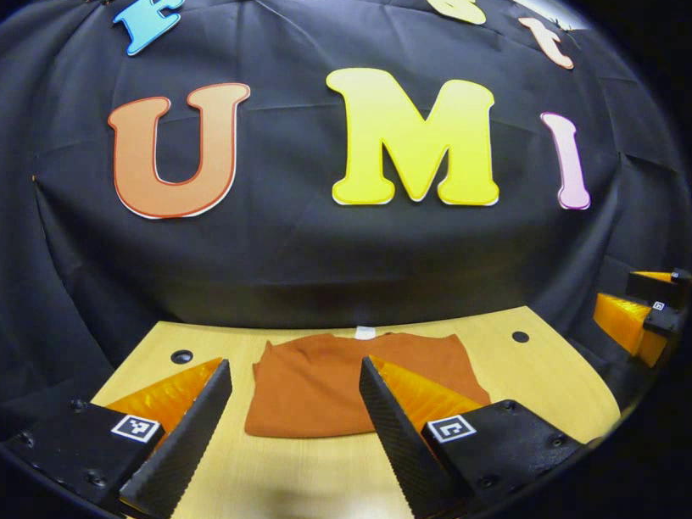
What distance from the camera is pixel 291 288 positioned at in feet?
1.74

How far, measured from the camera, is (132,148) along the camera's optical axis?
366mm

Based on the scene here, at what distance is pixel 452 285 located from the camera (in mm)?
578

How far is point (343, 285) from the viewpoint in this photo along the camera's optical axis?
0.54 meters

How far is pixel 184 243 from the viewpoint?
0.44 meters

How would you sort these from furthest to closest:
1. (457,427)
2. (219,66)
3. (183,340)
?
(183,340) → (219,66) → (457,427)

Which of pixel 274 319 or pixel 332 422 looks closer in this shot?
pixel 332 422

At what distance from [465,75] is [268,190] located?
0.48 metres

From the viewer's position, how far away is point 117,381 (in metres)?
0.39

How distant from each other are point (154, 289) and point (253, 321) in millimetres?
247

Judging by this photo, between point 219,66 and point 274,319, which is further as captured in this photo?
point 274,319

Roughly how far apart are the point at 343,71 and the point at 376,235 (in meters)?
0.36

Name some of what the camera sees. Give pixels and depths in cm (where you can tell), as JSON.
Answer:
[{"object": "garment", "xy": [313, 386], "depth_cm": 48.6}, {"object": "counter", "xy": [550, 390]}]

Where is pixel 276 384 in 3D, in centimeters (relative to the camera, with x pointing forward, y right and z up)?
(48.1, -13.1, -28.9)

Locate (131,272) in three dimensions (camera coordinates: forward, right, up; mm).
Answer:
(464, -470, -38)

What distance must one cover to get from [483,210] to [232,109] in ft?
1.74

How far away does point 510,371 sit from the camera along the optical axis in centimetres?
49.6

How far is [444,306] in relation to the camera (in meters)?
0.61
